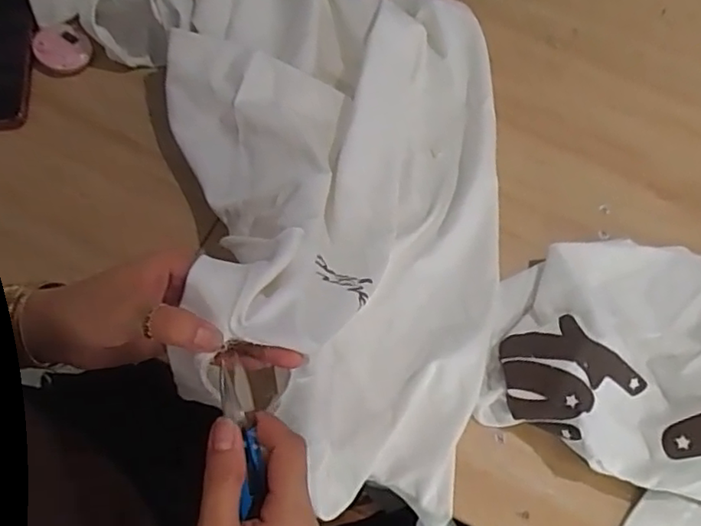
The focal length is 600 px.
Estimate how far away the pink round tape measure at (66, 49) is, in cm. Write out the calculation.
Opposite edges: (32, 50), (93, 50)
Physical size ~ 6.2 cm
Apparent size = 93 - 32 = 61 px
Depth = focal length * physical size / apparent size = 600 * 6.2 / 61 = 61.0 cm
